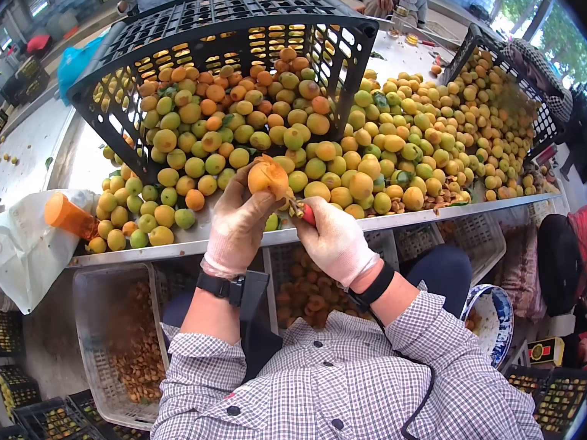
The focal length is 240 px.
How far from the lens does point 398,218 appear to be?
447 mm

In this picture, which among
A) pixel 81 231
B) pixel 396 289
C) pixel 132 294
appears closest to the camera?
pixel 396 289

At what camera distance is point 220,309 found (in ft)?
0.96

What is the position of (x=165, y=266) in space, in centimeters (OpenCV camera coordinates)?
(-39.9, 14.4, 64.7)

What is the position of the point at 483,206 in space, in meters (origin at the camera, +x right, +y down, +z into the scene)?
(0.516, -0.044, 0.480)

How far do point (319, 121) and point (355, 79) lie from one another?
0.494ft

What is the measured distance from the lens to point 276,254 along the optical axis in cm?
81.6

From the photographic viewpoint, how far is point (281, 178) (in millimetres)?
295

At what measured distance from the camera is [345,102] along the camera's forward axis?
42.3cm

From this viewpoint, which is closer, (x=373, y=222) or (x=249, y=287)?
(x=249, y=287)

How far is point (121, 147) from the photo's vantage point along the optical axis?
0.34 meters

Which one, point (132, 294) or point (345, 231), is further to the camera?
point (132, 294)

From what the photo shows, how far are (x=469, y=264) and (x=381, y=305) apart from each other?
0.28 metres

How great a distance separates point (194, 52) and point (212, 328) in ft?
1.96

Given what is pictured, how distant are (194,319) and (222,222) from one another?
14.6 centimetres

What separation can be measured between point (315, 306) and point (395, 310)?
47.6cm

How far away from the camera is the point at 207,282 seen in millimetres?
293

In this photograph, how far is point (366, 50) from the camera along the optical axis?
11.79 inches

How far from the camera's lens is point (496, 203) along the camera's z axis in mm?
505

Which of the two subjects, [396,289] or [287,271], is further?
[287,271]

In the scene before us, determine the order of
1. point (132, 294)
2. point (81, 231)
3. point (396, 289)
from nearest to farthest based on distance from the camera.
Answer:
1. point (396, 289)
2. point (81, 231)
3. point (132, 294)

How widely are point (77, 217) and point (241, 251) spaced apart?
448 millimetres

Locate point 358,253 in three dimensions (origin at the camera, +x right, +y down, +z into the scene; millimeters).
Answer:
(85, 43, 294)
